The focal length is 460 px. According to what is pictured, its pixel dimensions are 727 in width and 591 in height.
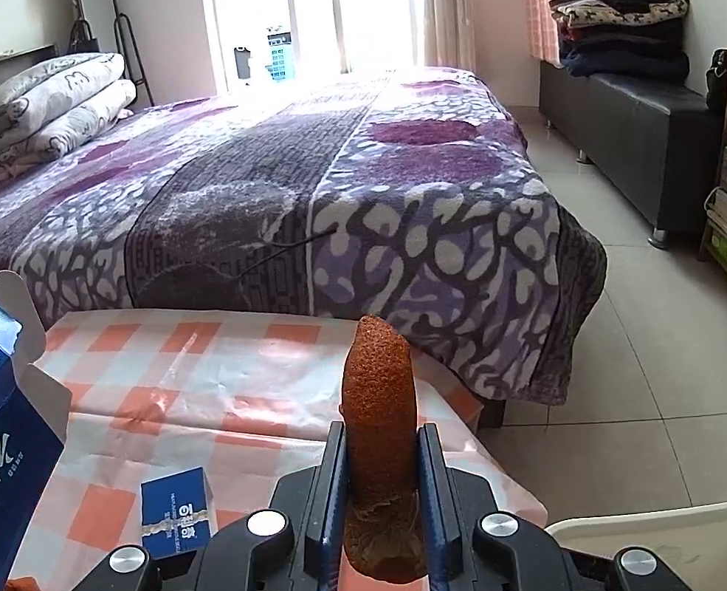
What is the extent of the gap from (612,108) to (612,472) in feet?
3.667

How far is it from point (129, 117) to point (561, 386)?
6.901ft

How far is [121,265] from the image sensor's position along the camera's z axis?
21.64 inches

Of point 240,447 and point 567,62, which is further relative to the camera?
point 567,62

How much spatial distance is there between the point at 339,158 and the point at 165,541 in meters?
0.543

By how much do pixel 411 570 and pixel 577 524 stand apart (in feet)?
0.668

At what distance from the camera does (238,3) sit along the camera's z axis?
222.7cm

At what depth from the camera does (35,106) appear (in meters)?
1.221

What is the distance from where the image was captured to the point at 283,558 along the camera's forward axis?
0.230 feet

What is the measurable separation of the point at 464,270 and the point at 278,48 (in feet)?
8.294

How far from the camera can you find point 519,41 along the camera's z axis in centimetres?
200.7

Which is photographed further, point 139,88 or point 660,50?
point 139,88

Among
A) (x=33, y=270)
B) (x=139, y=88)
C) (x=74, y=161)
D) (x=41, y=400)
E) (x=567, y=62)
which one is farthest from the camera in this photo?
(x=139, y=88)

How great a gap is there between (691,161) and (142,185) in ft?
3.821

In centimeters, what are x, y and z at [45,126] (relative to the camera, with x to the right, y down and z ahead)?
(-118.4, -64.5, 130.4)

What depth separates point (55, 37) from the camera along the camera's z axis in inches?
68.84

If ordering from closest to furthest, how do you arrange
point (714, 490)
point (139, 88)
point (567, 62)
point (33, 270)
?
point (714, 490) < point (33, 270) < point (567, 62) < point (139, 88)

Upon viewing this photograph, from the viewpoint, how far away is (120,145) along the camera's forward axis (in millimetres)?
1214

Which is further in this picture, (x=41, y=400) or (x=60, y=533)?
(x=60, y=533)

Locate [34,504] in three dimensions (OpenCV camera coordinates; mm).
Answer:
(-146, 87, 145)

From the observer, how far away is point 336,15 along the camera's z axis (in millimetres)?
2160

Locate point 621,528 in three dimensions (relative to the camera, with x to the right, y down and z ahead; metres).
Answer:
(0.174, 0.155, 0.241)

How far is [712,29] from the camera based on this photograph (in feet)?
3.237
